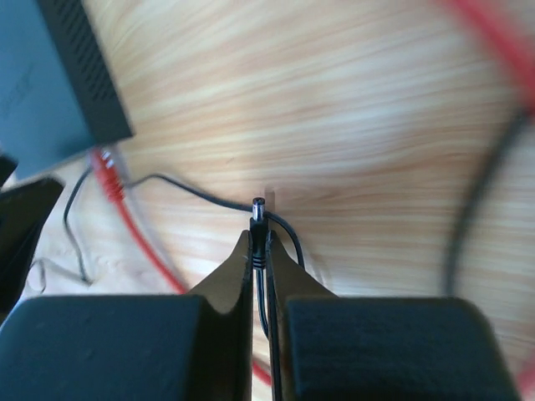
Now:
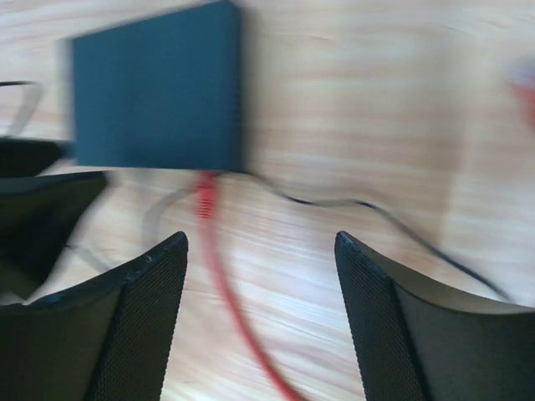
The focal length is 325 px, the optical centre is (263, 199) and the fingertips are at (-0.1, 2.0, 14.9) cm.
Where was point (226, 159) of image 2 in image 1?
[87, 133]
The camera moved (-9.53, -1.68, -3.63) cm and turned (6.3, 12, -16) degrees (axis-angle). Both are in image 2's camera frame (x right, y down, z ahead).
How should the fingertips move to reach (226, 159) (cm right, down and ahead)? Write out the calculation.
Same point in image 1: (87, 133)
Lens distortion: small
Without the rotation = (87, 133) rotated by (-6.3, -12, 16) degrees = (18, 101)
Disparity in x = 18 - 226 = -208 px
Pixels from centre = 18 - 263 = -245 px
Depth = (focal length · move right - pixels from centre · move ahead) / disparity = (325 · (-9.53) - (-245) · (-3.63)) / (-208) = (-3097.25 - 889.35) / (-208) = -3986.6 / (-208) = 19.2 cm
Right of the camera = (x - centre x) · depth / focal length = (226 - 263) · 19.2 / 325 = -2.2 cm
Down from the camera = (y - centre y) · depth / focal length = (159 - 199) · 19.2 / 325 = -2.4 cm
Offset = (right, down, depth) - fingertips = (-2.2, -2.4, 19.2) - (-0.1, 2.0, 14.9) = (-2.1, -4.4, 4.3) cm
Between the fingers? no
